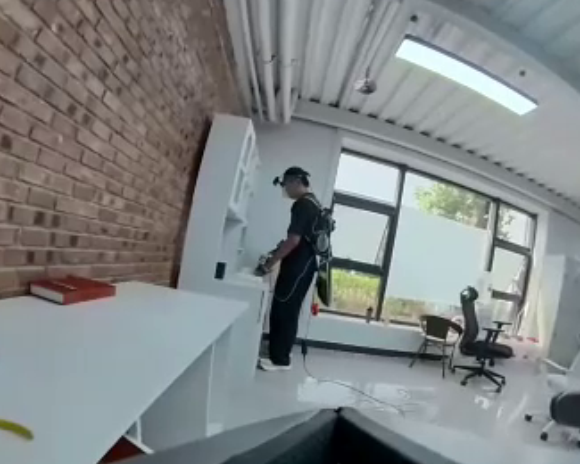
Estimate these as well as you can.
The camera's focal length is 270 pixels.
(1) Looking at this photo, is the surface at (307, 58) farther from the camera than the surface at (182, 318)?
Solution: Yes.
(2) Is the surface at (564, 184) less than 5m away from where the picture was taken?
Solution: Yes.
(3) How far is the surface at (534, 325) from where the picture was taken?
Solution: The depth is 2.75m.
(4) Estimate how far from the lens the surface at (550, 77) is.
Solution: 1.30m, roughly.
